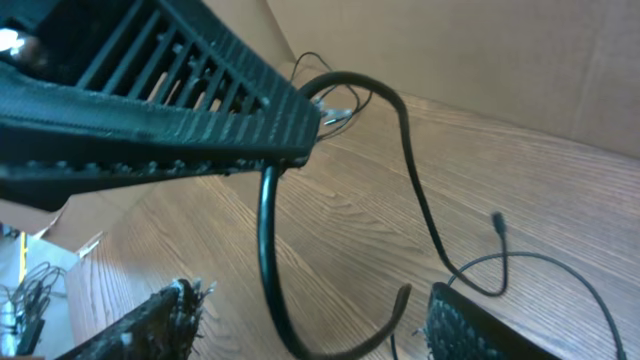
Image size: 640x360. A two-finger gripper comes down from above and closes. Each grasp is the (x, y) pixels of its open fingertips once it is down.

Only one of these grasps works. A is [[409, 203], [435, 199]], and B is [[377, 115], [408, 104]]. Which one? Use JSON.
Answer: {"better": "B", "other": "off_balance"}

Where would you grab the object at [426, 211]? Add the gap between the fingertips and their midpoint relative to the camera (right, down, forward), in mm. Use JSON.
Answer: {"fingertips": [[393, 87], [393, 120]], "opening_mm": 61, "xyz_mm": [97, -96, 413]}

